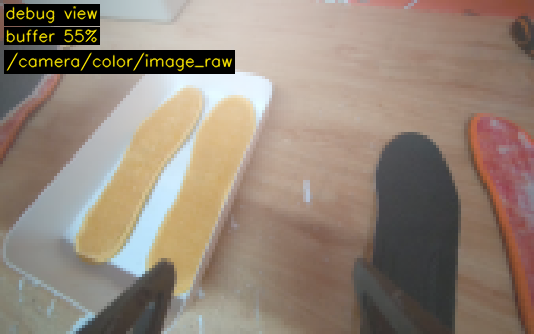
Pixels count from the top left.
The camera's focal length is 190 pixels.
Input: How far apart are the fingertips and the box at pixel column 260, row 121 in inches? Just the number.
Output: 6.4
